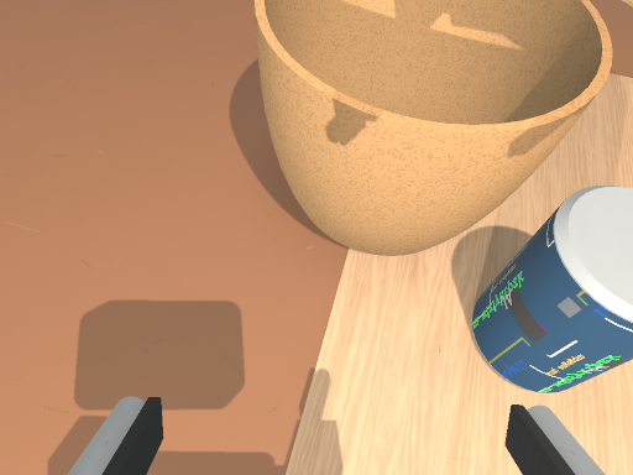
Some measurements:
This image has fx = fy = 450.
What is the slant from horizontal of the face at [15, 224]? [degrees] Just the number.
0
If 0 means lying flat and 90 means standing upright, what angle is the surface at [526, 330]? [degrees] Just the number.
90
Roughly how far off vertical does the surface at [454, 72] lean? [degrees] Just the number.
11
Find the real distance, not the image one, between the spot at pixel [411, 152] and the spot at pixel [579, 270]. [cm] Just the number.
8.6
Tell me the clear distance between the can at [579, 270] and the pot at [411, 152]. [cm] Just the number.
2.2
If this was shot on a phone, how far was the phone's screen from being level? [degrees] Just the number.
33
